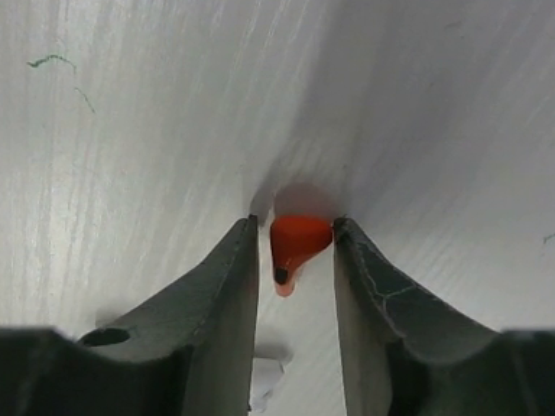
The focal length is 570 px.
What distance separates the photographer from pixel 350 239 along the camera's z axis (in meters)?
0.125

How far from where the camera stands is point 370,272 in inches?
4.09

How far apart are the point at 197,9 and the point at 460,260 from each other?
3.82 inches

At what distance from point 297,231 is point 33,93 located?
0.236 feet

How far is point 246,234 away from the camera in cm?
13.0

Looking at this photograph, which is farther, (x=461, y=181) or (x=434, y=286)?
(x=434, y=286)

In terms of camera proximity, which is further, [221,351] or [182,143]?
[182,143]

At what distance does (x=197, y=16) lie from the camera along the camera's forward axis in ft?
0.382

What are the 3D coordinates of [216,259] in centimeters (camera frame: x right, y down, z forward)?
(-1.2, 1.0, 11.4)

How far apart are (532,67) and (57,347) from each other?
0.368ft

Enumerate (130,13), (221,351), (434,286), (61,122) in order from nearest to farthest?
(221,351)
(130,13)
(61,122)
(434,286)

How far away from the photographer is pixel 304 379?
201 millimetres

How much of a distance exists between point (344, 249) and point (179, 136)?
4.8 cm

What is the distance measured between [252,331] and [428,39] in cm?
7.5

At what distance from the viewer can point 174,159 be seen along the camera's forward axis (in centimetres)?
14.2

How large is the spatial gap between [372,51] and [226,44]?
3.1cm

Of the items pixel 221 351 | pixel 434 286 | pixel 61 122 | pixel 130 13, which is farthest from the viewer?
pixel 434 286

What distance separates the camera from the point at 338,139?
0.134 metres

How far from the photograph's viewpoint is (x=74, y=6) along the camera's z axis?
11.8 centimetres

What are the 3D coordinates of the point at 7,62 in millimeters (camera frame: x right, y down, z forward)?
(-61, -33, 128)

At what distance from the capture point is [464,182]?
0.139 meters

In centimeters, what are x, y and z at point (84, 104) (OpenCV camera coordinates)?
(-4.6, -2.5, 13.4)

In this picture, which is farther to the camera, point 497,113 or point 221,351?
point 497,113
